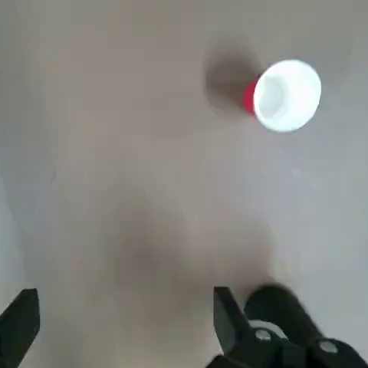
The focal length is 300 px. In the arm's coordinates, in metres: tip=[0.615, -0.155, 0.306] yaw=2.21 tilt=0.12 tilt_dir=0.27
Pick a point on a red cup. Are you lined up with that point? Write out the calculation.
Red cup: at (282, 95)
Where the gripper would land: (149, 176)
Gap right in the image ≈ 0.185 m
Gap up in the image ≈ 0.116 m
Image right, in the arm's axes = (cos(yaw), sin(yaw)) = (cos(2.21), sin(2.21)) = (-0.597, 0.803)
Image up, in the arm's axes = (-sin(yaw), cos(yaw)) = (-0.803, -0.597)
Move = gap right × image right + gap up × image up = 0.185 × (-0.597, 0.803) + 0.116 × (-0.803, -0.597) = (-0.204, 0.079) m
Goal = tip + move = (0.615, -0.155) + (-0.204, 0.079) = (0.411, -0.076) m
Length of the move = √((-0.204)² + 0.079²) = 0.219 m
Lined up (within 0.02 m)? 0.219 ≥ 0.02, so no
